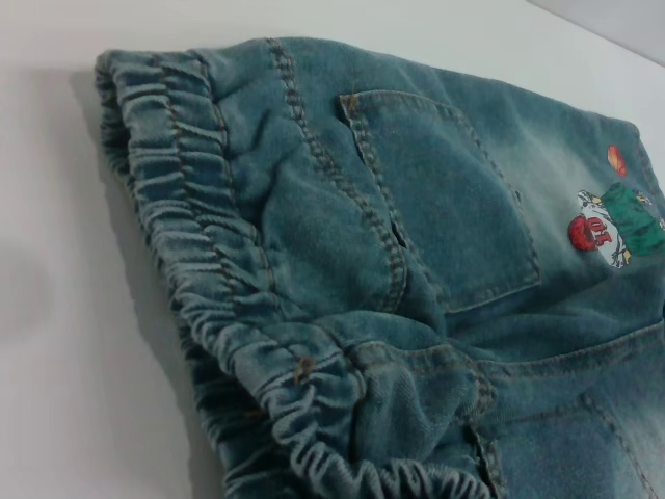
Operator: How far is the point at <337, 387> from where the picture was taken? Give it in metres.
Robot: 0.214 metres
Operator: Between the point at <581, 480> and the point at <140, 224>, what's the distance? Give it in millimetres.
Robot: 221 millimetres
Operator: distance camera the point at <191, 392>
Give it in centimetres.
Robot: 21.9 centimetres
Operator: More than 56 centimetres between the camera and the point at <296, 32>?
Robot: No
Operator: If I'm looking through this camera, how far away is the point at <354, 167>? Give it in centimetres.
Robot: 29.5 centimetres
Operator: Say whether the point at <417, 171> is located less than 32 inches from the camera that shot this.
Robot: Yes
